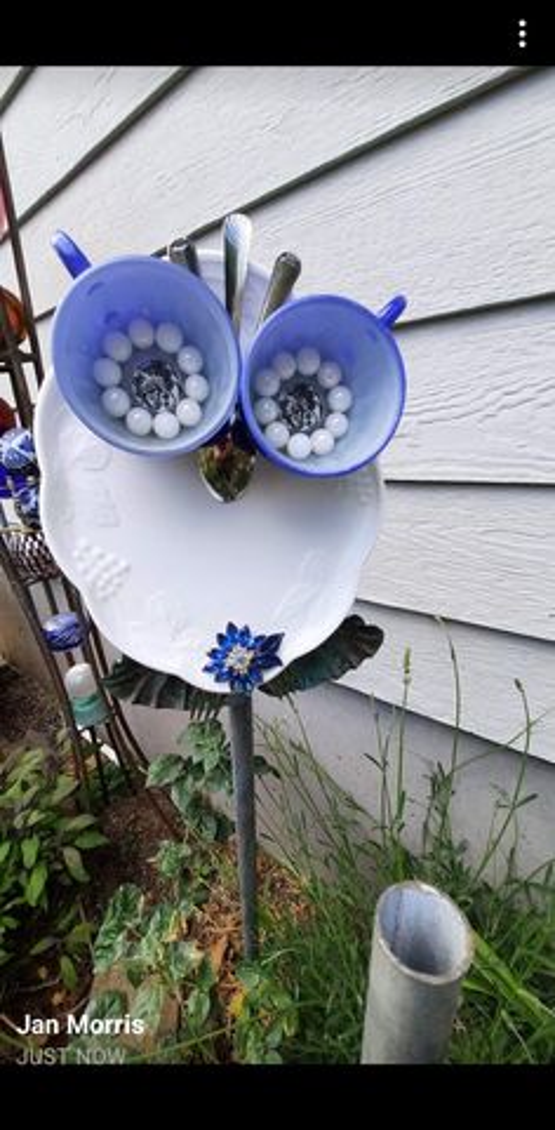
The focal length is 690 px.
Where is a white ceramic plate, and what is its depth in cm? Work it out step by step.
Position in the image: (201, 540)
Edges: (41, 493), (356, 587)
Apparent span = √((356 - 41)² + (587 - 493)²) = 329 px
Actual span ≈ 22.3 cm
Distance from the camera = focal length × actual span / apparent span = 690 × 22.3 / 329 = 46.8 cm
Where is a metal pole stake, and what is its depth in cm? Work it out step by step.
Position in the image: (245, 815)
Edges: (241, 695), (250, 959)
Apparent span = √((250 - 241)² + (959 - 695)²) = 264 px
Actual span ≈ 21.9 cm
Distance from the camera = focal length × actual span / apparent span = 690 × 21.9 / 264 = 57.2 cm
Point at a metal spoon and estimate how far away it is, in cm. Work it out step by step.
Position in the image: (236, 439)
Edges: (226, 500), (238, 213)
Apparent span = √((238 - 226)² + (500 - 213)²) = 287 px
Actual span ≈ 19.0 cm
Distance from the camera = focal length × actual span / apparent span = 690 × 19.0 / 287 = 45.7 cm
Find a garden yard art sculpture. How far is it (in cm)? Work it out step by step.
Position in the image: (191, 528)
Edges: (226, 224), (255, 952)
Apparent span = √((255 - 226)² + (952 - 224)²) = 729 px
Actual span ≈ 48.0 cm
Distance from the camera = focal length × actual span / apparent span = 690 × 48.0 / 729 = 45.4 cm
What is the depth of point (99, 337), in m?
0.419
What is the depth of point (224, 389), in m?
0.427
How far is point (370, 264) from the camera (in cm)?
71.4
